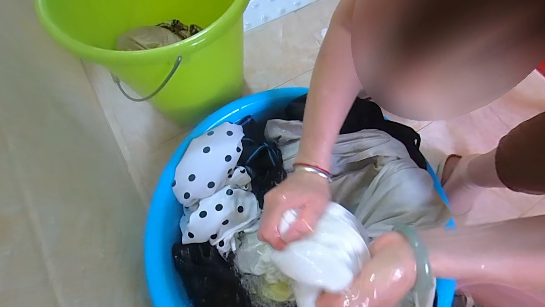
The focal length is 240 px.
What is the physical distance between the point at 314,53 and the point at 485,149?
513 millimetres

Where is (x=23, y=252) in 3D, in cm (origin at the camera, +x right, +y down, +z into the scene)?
(-25.2, 10.0, 24.0)

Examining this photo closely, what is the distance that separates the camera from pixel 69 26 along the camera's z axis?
0.587m

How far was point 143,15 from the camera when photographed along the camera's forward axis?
621mm

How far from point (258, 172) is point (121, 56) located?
263mm

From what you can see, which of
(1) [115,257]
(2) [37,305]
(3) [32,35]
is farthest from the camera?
(3) [32,35]

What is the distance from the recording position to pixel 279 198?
0.295m

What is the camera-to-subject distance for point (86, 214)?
357 millimetres

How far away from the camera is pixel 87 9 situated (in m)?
0.557

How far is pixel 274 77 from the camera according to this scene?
66.2 cm

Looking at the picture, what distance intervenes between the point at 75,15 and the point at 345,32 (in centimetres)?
64.2

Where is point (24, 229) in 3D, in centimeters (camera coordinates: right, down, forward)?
(-26.6, 8.2, 25.4)

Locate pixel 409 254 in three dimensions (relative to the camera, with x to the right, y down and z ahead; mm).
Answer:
(139, 102, 239)

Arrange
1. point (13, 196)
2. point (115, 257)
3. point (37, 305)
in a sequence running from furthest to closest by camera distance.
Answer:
point (115, 257) → point (13, 196) → point (37, 305)

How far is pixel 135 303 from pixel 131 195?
0.770 ft

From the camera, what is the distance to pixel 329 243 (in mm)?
251

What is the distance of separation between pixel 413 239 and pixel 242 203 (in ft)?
0.831

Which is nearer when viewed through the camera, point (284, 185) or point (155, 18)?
point (284, 185)

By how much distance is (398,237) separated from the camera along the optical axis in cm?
26.3

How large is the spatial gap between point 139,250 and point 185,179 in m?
0.172

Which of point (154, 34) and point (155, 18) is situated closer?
point (154, 34)

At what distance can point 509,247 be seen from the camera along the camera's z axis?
0.232 m

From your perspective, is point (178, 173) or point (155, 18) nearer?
point (178, 173)
